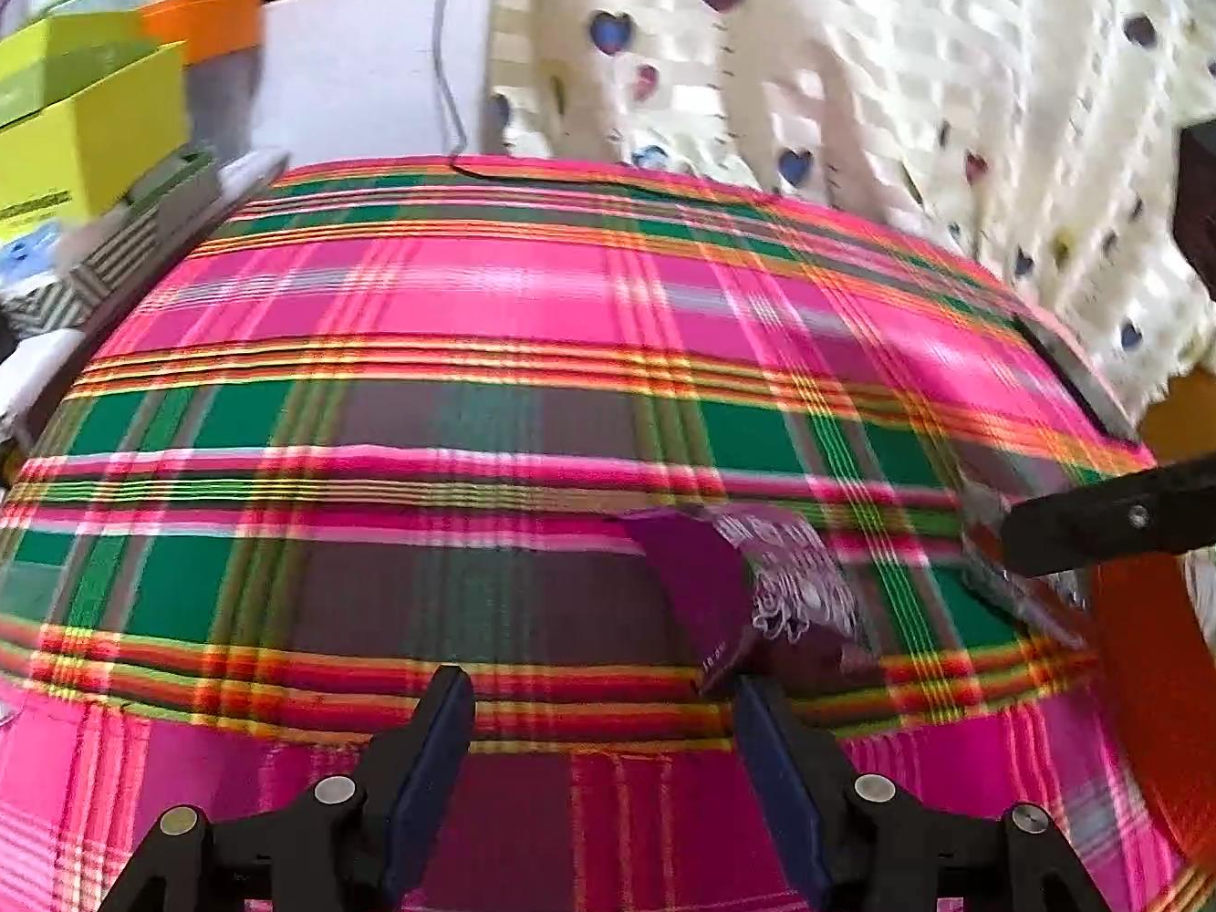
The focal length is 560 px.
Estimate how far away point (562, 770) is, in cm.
12.4
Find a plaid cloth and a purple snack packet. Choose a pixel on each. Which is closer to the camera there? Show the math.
Plaid cloth: pixel (356, 453), depth ~ 17.5 cm
Purple snack packet: pixel (751, 580), depth ~ 12.9 cm
Compare the depths: 12.9 < 17.5
Answer: purple snack packet
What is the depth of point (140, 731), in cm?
10.6
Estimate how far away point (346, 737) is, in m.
0.120
